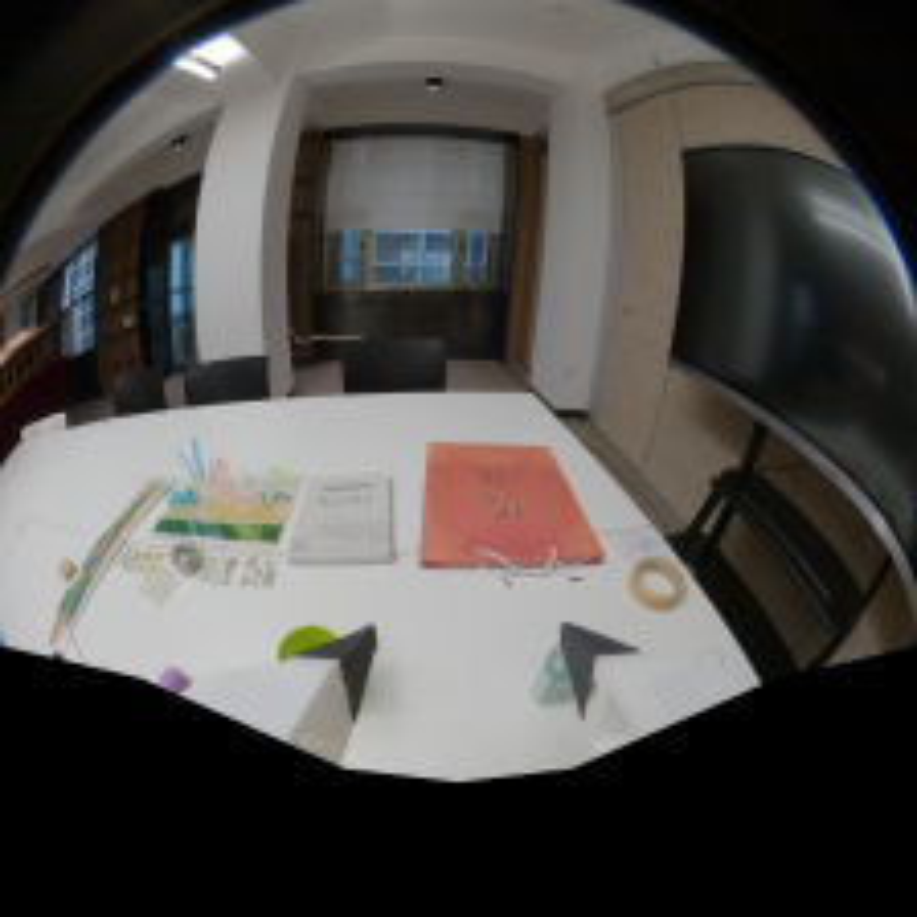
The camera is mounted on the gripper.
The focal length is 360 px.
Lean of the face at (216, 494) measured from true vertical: 60 deg
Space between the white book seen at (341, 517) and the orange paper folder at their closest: 4.8 cm
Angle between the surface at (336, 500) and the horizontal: 1 deg
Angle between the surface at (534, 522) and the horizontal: 0 deg
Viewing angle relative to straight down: 61 deg
